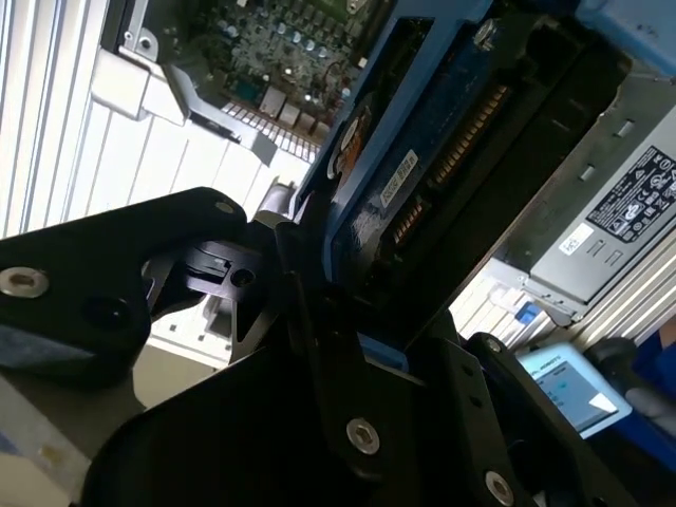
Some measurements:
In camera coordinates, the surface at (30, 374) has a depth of 2.4 inches.
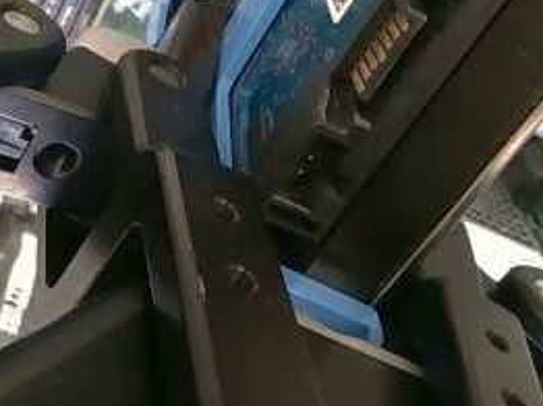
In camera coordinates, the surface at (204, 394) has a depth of 2.8 inches.
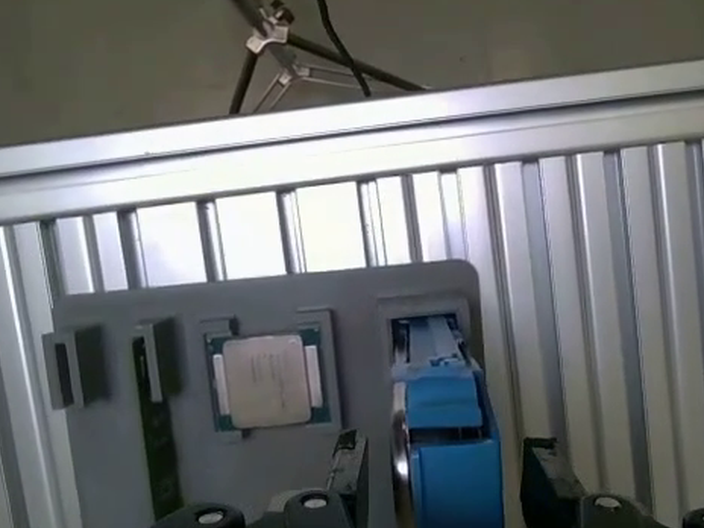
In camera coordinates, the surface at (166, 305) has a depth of 11.4 inches.
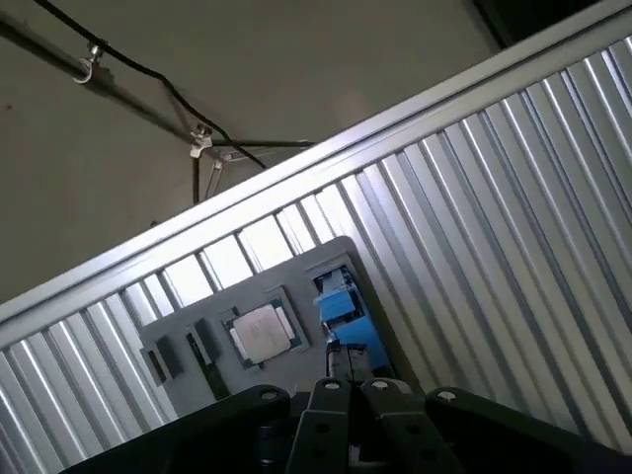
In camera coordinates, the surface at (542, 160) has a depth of 13.4 inches.
